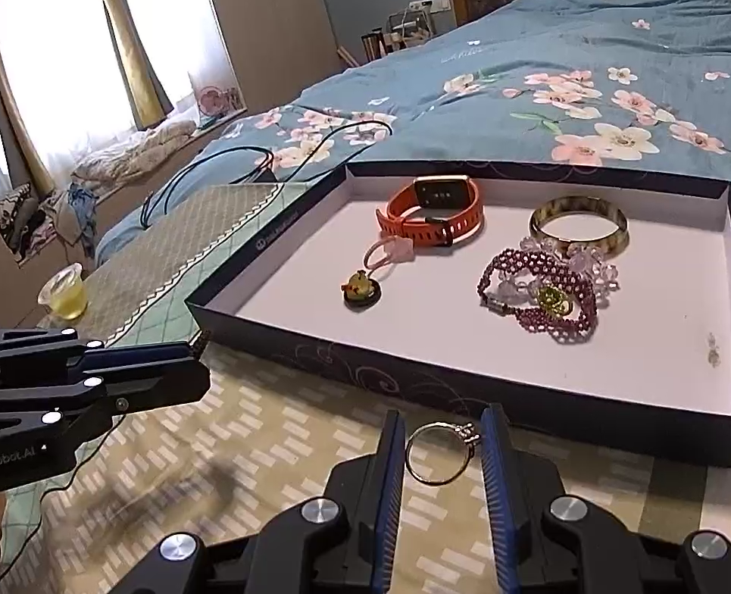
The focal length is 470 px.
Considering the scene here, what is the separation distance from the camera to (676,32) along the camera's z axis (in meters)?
1.078

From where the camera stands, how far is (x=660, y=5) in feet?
4.039

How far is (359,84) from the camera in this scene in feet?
3.976

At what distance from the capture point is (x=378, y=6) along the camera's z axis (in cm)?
240.6

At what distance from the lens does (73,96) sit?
1.945m

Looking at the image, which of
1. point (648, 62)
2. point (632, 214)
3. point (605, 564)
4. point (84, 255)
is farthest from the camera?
point (84, 255)

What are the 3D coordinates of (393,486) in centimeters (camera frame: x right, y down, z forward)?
(0.5, 3.9, 9.1)

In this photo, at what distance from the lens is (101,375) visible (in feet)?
0.521

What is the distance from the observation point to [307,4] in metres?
2.487

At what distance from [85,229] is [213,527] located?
6.868 feet

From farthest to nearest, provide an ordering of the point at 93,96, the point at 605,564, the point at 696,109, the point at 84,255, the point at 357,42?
the point at 357,42 → the point at 93,96 → the point at 84,255 → the point at 696,109 → the point at 605,564

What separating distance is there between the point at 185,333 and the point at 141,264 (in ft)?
0.559

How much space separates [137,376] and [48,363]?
5.4cm

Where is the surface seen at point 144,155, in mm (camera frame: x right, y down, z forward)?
(-1089, -674, 2003)

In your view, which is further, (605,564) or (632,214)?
(632,214)

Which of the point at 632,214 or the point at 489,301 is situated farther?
the point at 632,214

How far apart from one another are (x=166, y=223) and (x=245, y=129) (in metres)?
0.692

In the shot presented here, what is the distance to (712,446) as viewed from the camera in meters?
0.124

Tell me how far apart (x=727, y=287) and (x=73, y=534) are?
0.378 m

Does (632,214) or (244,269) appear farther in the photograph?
(244,269)

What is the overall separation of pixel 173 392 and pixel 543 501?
0.145m

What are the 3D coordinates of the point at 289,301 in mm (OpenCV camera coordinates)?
(-49, 3, 298)

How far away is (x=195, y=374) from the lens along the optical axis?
0.178 m
